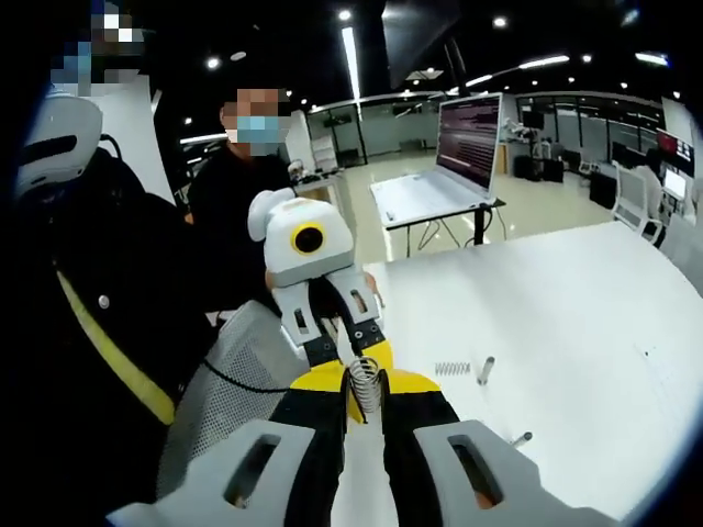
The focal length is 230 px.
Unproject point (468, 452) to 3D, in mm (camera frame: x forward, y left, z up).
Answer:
(43, -29, -51)

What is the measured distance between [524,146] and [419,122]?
2.622 meters

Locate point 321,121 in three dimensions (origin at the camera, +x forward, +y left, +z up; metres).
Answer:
(5.119, 1.032, 3.814)

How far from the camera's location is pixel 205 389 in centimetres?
17.8

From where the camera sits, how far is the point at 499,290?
0.417 meters

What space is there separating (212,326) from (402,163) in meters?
5.551

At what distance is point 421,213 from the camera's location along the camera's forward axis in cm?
46.7

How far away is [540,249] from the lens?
0.494 metres

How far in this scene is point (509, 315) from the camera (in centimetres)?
35.8

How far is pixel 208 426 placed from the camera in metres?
0.155

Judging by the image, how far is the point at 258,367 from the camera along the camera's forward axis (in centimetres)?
25.0

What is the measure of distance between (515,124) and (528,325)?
560.4cm

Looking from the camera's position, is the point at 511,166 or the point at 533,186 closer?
the point at 533,186

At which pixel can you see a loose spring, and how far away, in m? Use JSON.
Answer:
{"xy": [453, 368], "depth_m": 0.307}

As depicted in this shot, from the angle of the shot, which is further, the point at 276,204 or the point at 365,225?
the point at 365,225

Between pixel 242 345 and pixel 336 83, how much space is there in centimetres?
567.6

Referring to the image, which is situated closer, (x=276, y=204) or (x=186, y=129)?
(x=276, y=204)

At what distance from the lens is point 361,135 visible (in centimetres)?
525.2
